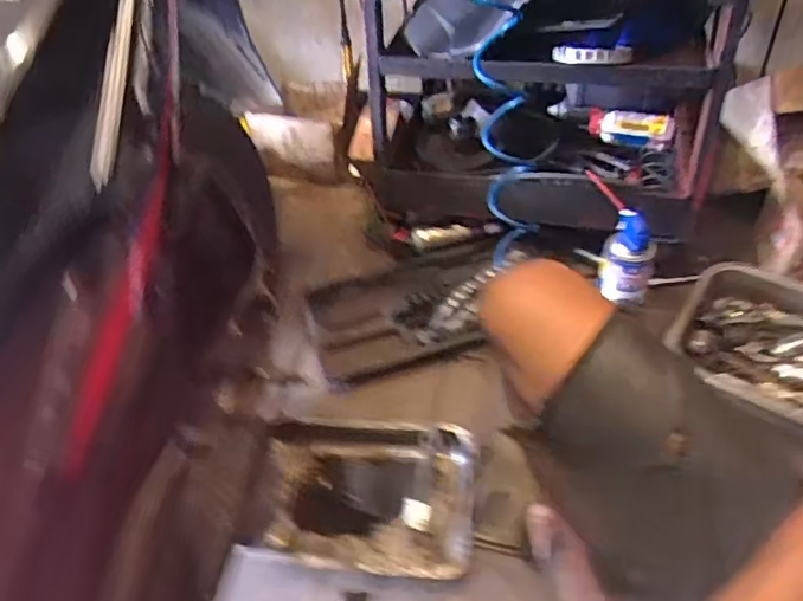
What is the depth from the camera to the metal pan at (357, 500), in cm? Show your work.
Opposite edges: (274, 500), (474, 500)
Actual size across the view ~ 27.3 cm
Size in pixels = 474 - 274 = 200 px
Focal length ~ 670 px
Depth = focal length * actual size / size in pixels = 670 * 27.3 / 200 = 91.5 cm
